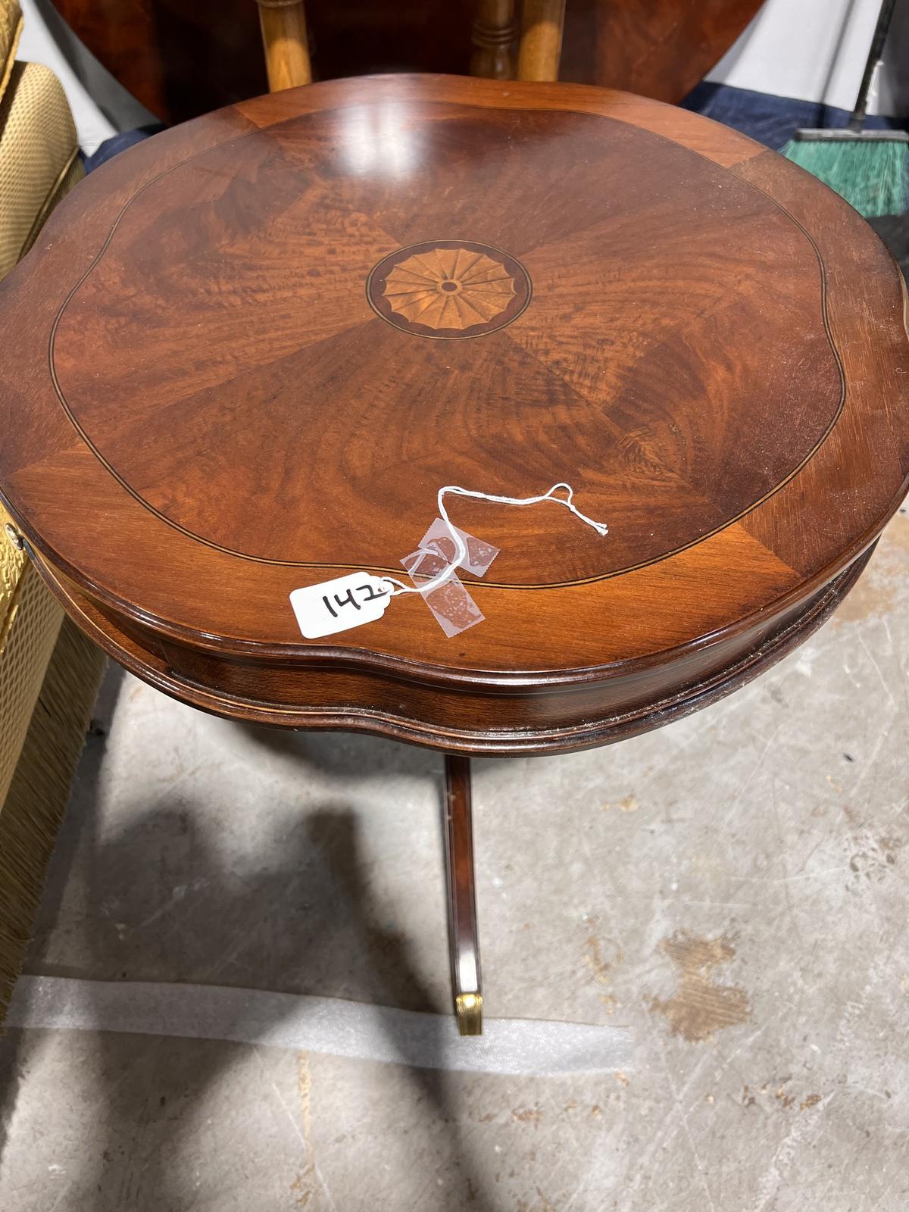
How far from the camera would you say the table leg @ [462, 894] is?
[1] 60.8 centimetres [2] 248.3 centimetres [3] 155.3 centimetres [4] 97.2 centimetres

[4] 97.2 centimetres

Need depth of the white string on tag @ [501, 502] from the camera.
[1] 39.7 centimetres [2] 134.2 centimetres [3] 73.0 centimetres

[3] 73.0 centimetres

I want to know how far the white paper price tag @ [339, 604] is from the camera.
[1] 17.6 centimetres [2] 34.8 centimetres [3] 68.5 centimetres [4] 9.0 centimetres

[3] 68.5 centimetres

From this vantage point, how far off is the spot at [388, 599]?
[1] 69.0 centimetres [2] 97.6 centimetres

[1] 69.0 centimetres

